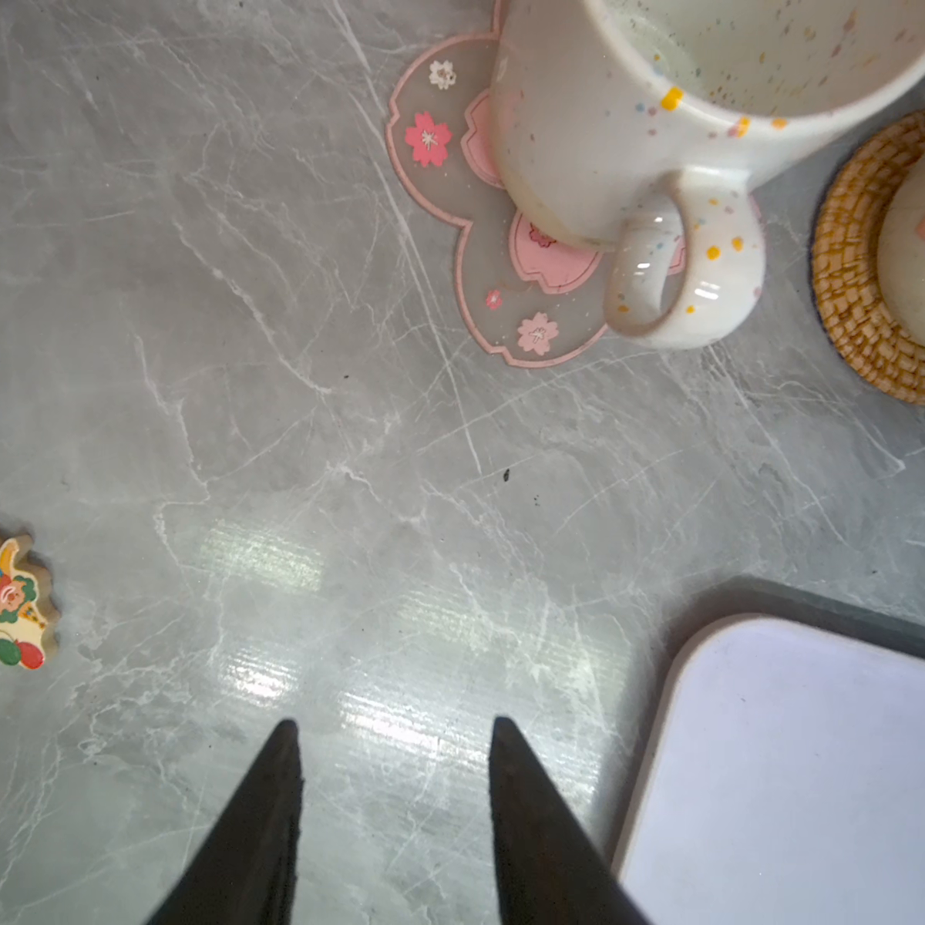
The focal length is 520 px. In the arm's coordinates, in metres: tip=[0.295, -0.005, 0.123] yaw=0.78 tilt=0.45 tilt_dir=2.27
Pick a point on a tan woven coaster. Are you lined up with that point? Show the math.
Tan woven coaster: pixel (884, 354)
Going straight down, the gripper lands at: (389, 584)
Gap right in the picture ≈ 0.190 m
Gap up in the picture ≈ 0.082 m
Picture right, in the arm's axes = (cos(yaw), sin(yaw)) = (cos(0.78), sin(0.78)) = (0.711, 0.703)
Picture up, in the arm's axes = (-sin(yaw), cos(yaw)) = (-0.703, 0.711)
Move = gap right * picture right + gap up * picture up = 0.190 * (0.711, 0.703) + 0.082 * (-0.703, 0.711) = (0.077, 0.192) m
New position = tip + move = (0.295, -0.005) + (0.077, 0.192) = (0.372, 0.187) m
Distance to move = sqrt(0.077^2 + 0.192^2) = 0.207 m
Lined up (within 0.02 m)? 0.207 >= 0.02, so no
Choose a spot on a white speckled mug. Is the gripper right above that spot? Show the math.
White speckled mug: pixel (657, 101)
Going straight down, the gripper lands at: (389, 584)
Gap right in the picture ≈ 0.054 m
Gap up in the picture ≈ 0.117 m
Picture right, in the arm's axes = (cos(yaw), sin(yaw)) = (cos(0.78), sin(0.78)) = (0.711, 0.703)
Picture up, in the arm's axes = (-sin(yaw), cos(yaw)) = (-0.703, 0.711)
Move = gap right * picture right + gap up * picture up = 0.054 * (0.711, 0.703) + 0.117 * (-0.703, 0.711) = (-0.044, 0.121) m
New position = tip + move = (0.295, -0.005) + (-0.044, 0.121) = (0.251, 0.116) m
Distance to move = sqrt((-0.044)^2 + 0.121^2) = 0.129 m
Lined up (within 0.02 m)? 0.129 >= 0.02, so no
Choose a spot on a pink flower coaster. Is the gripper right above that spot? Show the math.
Pink flower coaster: pixel (529, 284)
Going straight down, the gripper lands at: (389, 584)
Gap right in the picture ≈ 0.055 m
Gap up in the picture ≈ 0.109 m
Picture right, in the arm's axes = (cos(yaw), sin(yaw)) = (cos(0.78), sin(0.78)) = (0.711, 0.703)
Picture up, in the arm's axes = (-sin(yaw), cos(yaw)) = (-0.703, 0.711)
Move = gap right * picture right + gap up * picture up = 0.055 * (0.711, 0.703) + 0.109 * (-0.703, 0.711) = (-0.038, 0.116) m
New position = tip + move = (0.295, -0.005) + (-0.038, 0.116) = (0.257, 0.111) m
Distance to move = sqrt((-0.038)^2 + 0.116^2) = 0.122 m
Lined up (within 0.02 m)? 0.122 >= 0.02, so no
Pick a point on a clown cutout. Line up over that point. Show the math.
Clown cutout: pixel (15, 614)
Going straight down, the gripper lands at: (389, 584)
Gap right in the picture ≈ -0.141 m
Gap up in the picture ≈ -0.008 m
Picture right, in the arm's axes = (cos(yaw), sin(yaw)) = (cos(0.78), sin(0.78)) = (0.711, 0.703)
Picture up, in the arm's axes = (-sin(yaw), cos(yaw)) = (-0.703, 0.711)
Move = gap right * picture right + gap up * picture up = -0.141 * (0.711, 0.703) + (-0.008) * (-0.703, 0.711) = (-0.095, -0.105) m
New position = tip + move = (0.295, -0.005) + (-0.095, -0.105) = (0.200, -0.110) m
Distance to move = sqrt((-0.095)^2 + (-0.105)^2) = 0.142 m
Already lined up (within 0.02 m)? 0.142 >= 0.02, so no
